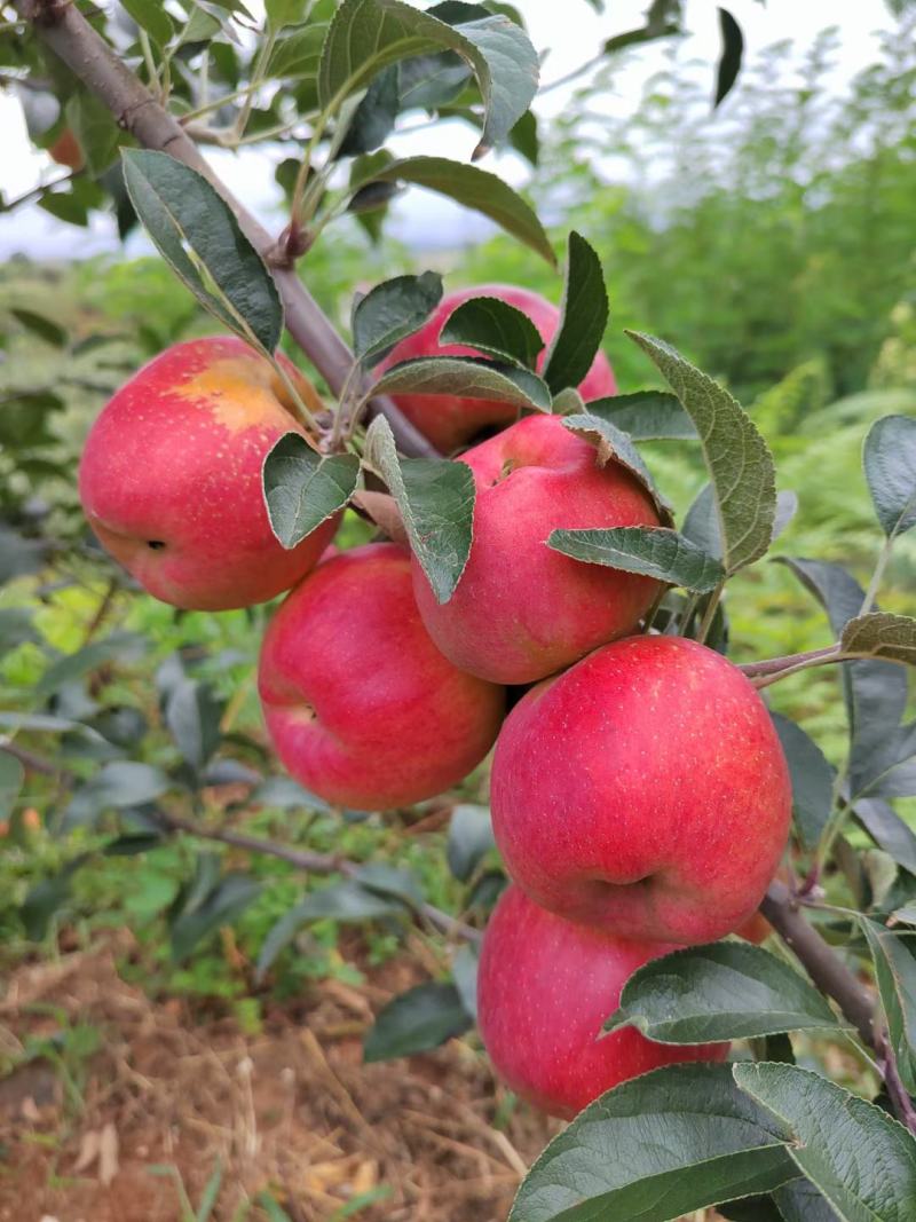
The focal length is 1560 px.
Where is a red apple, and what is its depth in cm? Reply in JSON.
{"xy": [642, 794], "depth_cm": 37.6}
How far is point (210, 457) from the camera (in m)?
0.435
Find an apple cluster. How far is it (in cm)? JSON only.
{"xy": [434, 683], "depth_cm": 44.5}
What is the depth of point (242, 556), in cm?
44.4
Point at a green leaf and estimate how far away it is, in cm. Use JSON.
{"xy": [726, 456], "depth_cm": 38.5}
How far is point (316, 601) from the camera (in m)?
0.456
